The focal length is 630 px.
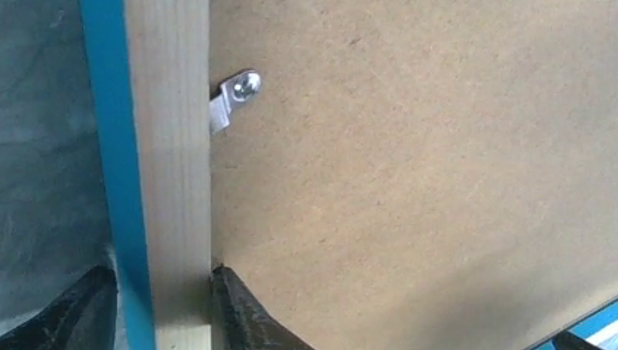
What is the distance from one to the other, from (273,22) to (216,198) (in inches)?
1.61

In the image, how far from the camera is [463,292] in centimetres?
24.3

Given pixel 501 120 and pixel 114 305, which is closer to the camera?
pixel 114 305

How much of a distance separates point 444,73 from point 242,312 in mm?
86

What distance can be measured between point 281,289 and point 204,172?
2.43 inches

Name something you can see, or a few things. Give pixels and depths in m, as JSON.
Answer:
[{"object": "metal clip", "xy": [237, 97], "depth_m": 0.128}]

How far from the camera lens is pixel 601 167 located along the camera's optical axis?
0.817 ft

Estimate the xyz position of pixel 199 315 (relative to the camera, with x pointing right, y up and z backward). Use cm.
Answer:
(-2.6, -3.3, -14.5)

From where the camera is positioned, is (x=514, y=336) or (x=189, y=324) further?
(x=514, y=336)

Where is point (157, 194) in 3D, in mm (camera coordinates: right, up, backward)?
(-29, -4, -119)

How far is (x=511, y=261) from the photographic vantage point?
25.2 cm

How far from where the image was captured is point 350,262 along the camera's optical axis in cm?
18.8

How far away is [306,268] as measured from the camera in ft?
0.578

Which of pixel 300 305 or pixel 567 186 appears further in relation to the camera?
pixel 567 186

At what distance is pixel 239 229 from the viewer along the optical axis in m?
0.151

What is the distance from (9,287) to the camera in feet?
0.420

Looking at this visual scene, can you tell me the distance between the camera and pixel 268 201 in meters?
0.151

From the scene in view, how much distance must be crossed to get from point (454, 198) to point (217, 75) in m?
0.102
